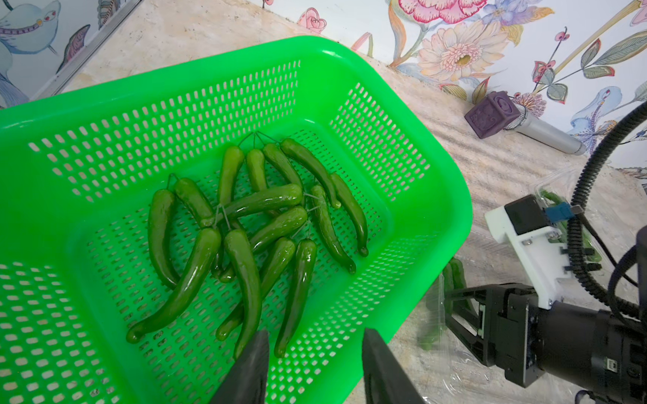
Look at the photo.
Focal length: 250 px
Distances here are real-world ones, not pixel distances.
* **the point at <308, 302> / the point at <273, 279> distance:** 47 mm
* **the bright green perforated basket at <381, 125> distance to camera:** 307 mm
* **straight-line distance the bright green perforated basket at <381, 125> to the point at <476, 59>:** 297 mm
